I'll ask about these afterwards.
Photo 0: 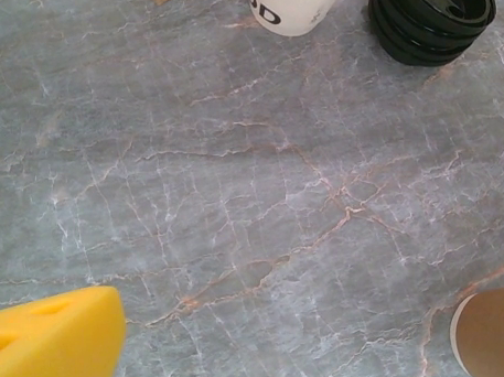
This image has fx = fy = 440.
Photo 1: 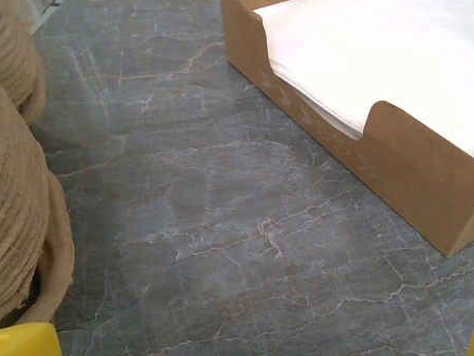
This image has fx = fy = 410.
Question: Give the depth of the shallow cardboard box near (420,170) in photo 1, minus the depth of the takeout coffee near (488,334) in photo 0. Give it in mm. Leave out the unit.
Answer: -80

